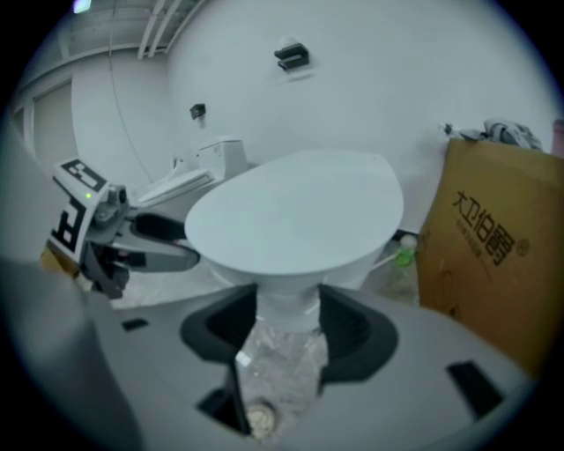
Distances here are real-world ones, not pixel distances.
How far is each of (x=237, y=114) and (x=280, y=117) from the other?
0.43m

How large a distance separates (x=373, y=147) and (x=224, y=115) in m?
1.21

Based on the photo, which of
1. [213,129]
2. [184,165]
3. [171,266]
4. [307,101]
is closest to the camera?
[171,266]

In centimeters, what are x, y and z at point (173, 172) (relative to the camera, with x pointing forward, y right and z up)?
(122.2, -130.1, 57.6)

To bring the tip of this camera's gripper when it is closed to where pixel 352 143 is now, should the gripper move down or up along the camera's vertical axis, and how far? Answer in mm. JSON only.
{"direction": "up", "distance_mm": 476}

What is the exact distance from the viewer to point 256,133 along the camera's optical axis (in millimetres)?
887

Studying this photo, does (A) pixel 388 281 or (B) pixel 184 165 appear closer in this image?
(A) pixel 388 281

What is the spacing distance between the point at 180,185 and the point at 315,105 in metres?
0.86

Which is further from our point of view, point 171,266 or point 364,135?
point 364,135

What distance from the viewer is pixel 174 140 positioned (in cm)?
162.4

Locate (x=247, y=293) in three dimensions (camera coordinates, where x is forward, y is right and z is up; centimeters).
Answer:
(8.0, -2.5, -4.8)

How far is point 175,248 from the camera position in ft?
0.37

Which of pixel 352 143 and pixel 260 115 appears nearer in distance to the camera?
pixel 352 143

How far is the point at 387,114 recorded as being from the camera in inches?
17.18

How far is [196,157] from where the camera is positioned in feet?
4.96

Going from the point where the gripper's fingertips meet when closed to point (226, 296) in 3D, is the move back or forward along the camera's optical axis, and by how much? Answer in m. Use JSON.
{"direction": "back", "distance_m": 0.036}

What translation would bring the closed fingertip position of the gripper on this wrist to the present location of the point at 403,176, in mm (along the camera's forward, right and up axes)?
(433, 627, 289)

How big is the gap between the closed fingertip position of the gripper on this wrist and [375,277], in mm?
667

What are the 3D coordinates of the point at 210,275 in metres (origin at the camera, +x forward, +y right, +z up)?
(0.648, -0.414, -0.298)

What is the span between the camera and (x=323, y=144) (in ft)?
2.29

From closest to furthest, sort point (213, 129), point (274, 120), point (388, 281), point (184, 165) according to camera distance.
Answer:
1. point (388, 281)
2. point (274, 120)
3. point (213, 129)
4. point (184, 165)

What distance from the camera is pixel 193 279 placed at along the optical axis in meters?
0.62

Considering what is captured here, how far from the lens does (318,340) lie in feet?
1.19

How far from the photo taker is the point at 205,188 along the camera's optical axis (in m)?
0.70

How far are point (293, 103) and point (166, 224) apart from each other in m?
0.90

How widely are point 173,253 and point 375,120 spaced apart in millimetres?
860

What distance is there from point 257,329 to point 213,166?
966mm
